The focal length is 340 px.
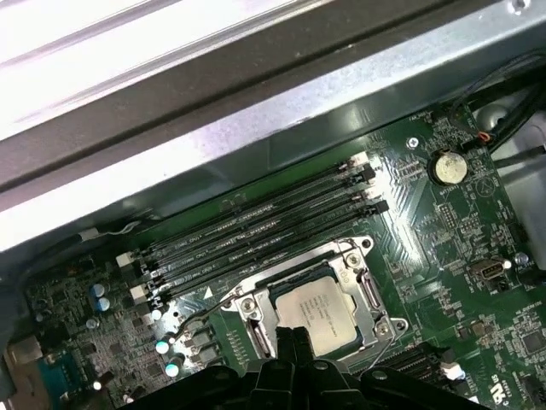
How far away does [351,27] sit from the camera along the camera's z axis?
6.1 centimetres

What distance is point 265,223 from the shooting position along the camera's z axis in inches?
8.22

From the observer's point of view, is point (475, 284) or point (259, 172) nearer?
point (259, 172)

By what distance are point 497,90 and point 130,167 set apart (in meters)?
0.26

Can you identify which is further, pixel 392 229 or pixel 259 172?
pixel 392 229

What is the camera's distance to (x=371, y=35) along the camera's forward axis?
62 mm

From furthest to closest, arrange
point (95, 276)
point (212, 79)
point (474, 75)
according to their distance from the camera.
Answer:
1. point (95, 276)
2. point (474, 75)
3. point (212, 79)

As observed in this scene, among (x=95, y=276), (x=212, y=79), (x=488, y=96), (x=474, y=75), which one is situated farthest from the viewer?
(x=488, y=96)

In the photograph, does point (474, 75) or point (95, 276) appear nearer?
point (474, 75)

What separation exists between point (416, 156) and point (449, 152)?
19mm

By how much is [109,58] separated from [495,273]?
0.29 metres

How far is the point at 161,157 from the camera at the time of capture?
6.2cm

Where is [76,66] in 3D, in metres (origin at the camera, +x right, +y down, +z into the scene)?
(-0.137, -0.099, 0.232)

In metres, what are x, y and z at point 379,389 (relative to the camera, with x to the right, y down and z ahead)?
(0.032, 0.055, 0.102)

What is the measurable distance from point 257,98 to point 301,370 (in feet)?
0.30

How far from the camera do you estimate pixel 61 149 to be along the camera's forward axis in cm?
6.1

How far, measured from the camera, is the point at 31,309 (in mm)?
204

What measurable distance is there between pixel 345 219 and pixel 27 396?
0.671 ft

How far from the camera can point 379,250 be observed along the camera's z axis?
0.694 ft

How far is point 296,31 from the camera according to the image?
6.1 cm

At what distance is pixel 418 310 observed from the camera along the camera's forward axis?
211 mm

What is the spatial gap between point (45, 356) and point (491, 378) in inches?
10.91

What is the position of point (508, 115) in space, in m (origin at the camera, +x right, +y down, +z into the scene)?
(0.157, -0.062, 0.223)
